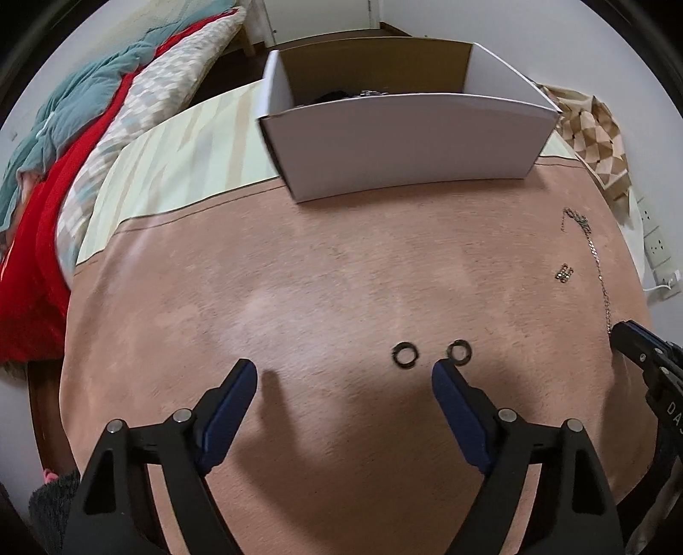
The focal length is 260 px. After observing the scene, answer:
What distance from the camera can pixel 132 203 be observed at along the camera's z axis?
0.195 m

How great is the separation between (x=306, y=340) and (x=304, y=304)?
20mm

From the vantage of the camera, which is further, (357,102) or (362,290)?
(362,290)

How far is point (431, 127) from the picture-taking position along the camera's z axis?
0.115 metres

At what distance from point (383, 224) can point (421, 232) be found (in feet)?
0.076

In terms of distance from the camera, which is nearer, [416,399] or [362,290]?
[416,399]

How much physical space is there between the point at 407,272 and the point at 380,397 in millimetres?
68

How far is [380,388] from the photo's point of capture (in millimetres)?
124

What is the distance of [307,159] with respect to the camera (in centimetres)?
13.0

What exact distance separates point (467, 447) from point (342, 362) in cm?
7.5

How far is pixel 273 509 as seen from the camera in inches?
4.07

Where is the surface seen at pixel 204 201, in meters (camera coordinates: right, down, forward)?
(-0.110, -0.070, 0.177)

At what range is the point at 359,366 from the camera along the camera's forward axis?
12.8cm

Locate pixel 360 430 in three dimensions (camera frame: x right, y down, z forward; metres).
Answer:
(0.008, 0.070, 0.117)

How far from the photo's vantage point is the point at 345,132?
115 millimetres

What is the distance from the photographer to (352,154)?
0.131 meters

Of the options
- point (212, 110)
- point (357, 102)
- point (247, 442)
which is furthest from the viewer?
point (212, 110)
